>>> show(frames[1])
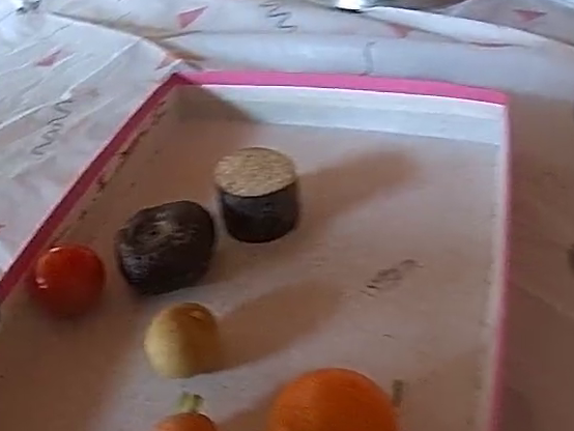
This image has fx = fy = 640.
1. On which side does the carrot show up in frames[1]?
Left.
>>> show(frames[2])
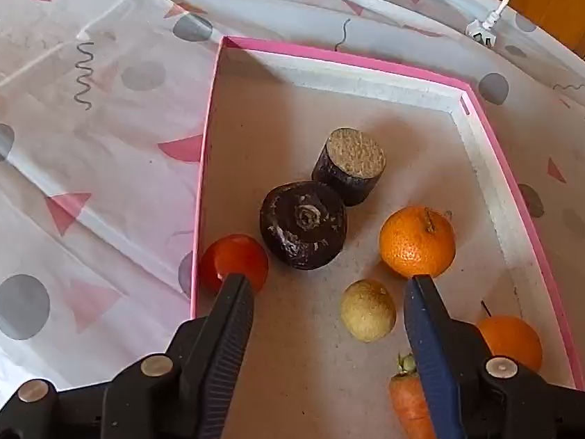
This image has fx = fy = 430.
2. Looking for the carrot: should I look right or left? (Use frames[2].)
Right.
